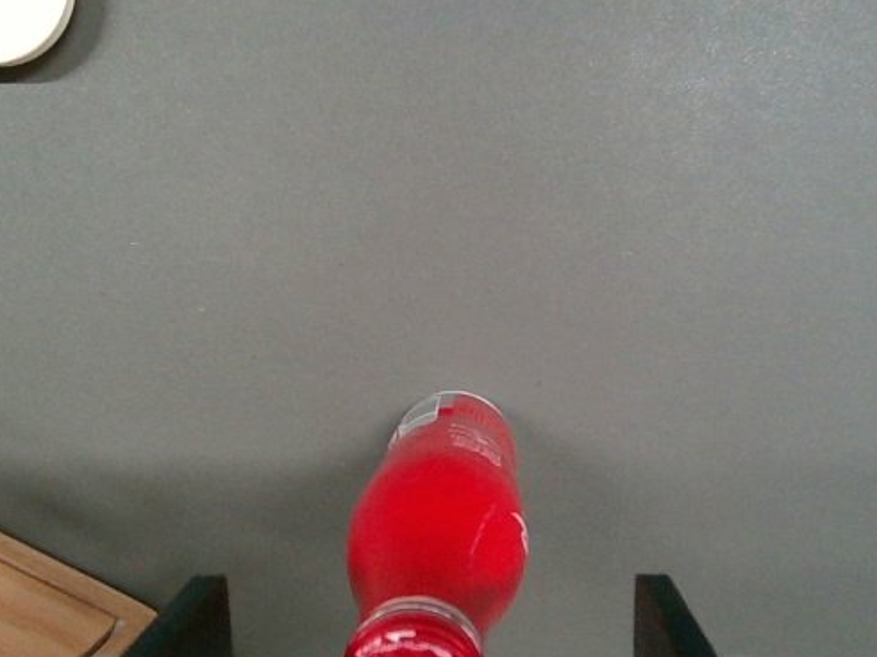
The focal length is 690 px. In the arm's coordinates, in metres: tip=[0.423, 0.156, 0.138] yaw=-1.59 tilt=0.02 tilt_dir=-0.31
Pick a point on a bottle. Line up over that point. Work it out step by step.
Bottle: at (436, 538)
Where the gripper would land: (424, 588)
Offset right in the picture ≈ 0.003 m
Offset up in the picture ≈ 0.009 m
Picture right, in the arm's axes = (cos(yaw), sin(yaw)) = (cos(-1.59), sin(-1.59)) = (-0.019, -1.000)
Picture up, in the arm's axes = (-sin(yaw), cos(yaw)) = (1.000, -0.019)
Move = offset right × picture right + offset up × picture up = 0.003 × (-0.019, -1.000) + 0.009 × (1.000, -0.019) = (0.009, -0.003) m
New position = tip + move = (0.423, 0.156) + (0.009, -0.003) = (0.432, 0.153) m
Length of the move = √(0.009² + (-0.003)²) = 0.009 m
Lined up before moving (within 0.02 m)? 0.009 < 0.02, so yes
